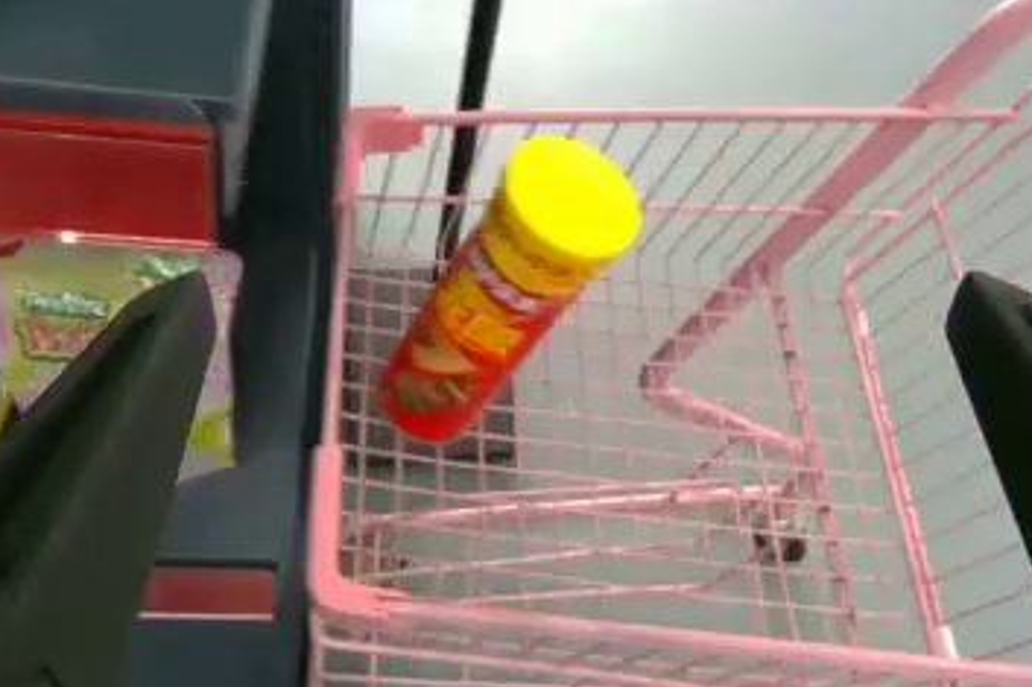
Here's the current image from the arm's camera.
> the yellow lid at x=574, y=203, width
6.6 centimeters.
